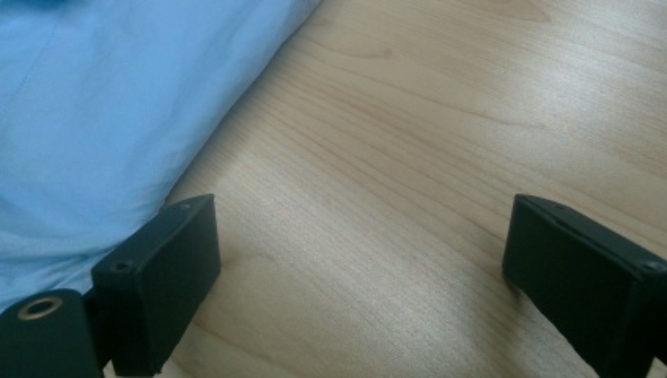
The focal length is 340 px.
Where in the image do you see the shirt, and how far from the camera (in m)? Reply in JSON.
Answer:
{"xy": [101, 103], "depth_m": 0.116}

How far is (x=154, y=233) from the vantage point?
67mm

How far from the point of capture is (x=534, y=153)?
0.118m

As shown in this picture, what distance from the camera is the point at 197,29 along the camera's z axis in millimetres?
136

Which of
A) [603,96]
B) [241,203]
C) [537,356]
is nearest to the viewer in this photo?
[537,356]

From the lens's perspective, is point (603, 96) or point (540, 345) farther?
point (603, 96)

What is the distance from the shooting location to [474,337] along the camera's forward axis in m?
0.090

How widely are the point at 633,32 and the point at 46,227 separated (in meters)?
0.231

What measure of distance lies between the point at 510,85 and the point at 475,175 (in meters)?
0.047

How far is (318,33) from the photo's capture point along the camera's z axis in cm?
14.8

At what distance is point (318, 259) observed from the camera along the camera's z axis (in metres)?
0.100

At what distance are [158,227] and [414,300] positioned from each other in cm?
6.8

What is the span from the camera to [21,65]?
127mm

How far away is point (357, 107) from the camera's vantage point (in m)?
0.128

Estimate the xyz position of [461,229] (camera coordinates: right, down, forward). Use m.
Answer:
(0.040, 0.012, 0.105)

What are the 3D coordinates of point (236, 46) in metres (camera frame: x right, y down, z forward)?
(-0.033, -0.049, 0.118)

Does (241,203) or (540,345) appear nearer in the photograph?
(540,345)

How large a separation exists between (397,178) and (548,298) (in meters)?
0.055
